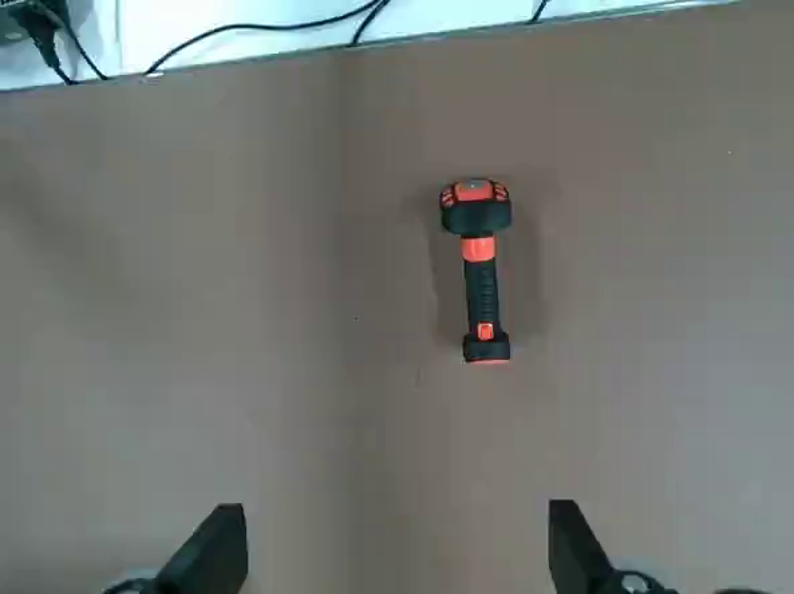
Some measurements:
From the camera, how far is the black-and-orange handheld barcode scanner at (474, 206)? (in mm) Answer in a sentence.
The black-and-orange handheld barcode scanner at (474, 206) sits 488 mm from the camera.
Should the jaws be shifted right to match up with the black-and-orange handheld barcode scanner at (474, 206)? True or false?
True
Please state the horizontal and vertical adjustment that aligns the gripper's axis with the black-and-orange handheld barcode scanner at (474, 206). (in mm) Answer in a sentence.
The sideways and vertical offset from the gripper's axis to the black-and-orange handheld barcode scanner at (474, 206) is 49 mm to the right and 125 mm up.
